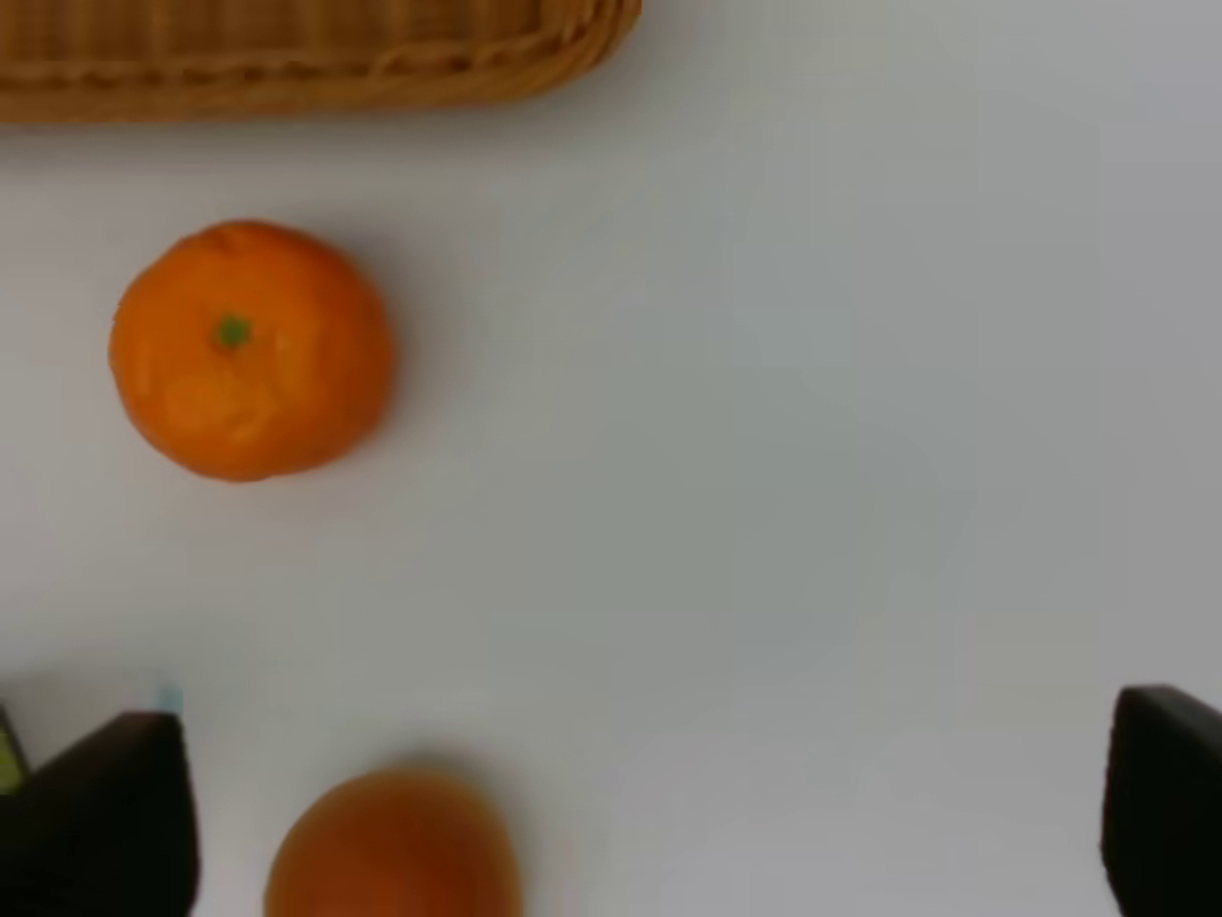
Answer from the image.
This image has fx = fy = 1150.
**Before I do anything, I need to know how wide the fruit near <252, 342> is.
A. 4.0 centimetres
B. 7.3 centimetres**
B.

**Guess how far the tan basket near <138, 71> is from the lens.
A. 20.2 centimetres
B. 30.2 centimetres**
B.

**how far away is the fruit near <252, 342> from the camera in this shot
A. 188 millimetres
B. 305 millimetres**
B.

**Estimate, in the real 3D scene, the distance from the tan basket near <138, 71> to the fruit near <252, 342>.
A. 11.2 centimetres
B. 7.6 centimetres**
B.

